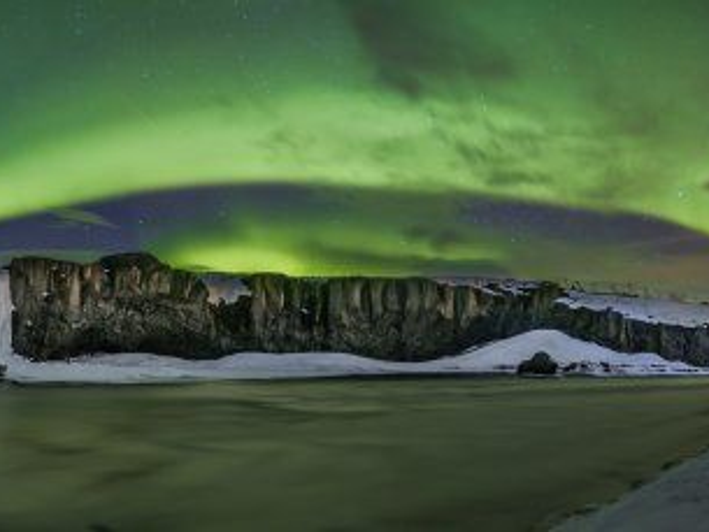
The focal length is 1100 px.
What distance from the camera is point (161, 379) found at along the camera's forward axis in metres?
71.0

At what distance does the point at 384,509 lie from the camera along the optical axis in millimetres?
14805

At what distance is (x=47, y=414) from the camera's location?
34.4 meters

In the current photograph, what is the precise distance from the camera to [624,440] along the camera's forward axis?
84.0 ft

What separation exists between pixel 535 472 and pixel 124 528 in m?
8.30

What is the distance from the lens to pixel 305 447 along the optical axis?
79.0 ft

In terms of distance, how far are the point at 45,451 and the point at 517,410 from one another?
71.5 feet

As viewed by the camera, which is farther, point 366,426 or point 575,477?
point 366,426

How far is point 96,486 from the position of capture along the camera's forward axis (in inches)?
664

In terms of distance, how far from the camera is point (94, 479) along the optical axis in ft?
58.4

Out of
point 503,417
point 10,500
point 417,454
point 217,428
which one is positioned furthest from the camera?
point 503,417

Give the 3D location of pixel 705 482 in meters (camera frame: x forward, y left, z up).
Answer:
(13.02, -3.67, -2.34)

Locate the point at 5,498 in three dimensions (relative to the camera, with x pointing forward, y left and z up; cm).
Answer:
(1527, 503, -337)

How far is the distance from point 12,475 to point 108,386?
1658 inches

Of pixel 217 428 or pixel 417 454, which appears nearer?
pixel 417 454

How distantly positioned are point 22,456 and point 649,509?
533 inches

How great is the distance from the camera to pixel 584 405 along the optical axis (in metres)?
43.5

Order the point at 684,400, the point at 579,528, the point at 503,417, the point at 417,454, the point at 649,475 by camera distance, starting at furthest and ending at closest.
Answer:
the point at 684,400
the point at 503,417
the point at 417,454
the point at 649,475
the point at 579,528

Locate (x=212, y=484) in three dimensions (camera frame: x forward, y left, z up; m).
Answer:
(17.34, 2.28, -3.46)

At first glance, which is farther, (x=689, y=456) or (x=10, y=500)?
(x=689, y=456)

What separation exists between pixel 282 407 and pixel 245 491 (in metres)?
24.6

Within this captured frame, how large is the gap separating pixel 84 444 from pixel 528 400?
2743cm

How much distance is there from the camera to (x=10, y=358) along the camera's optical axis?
7630cm
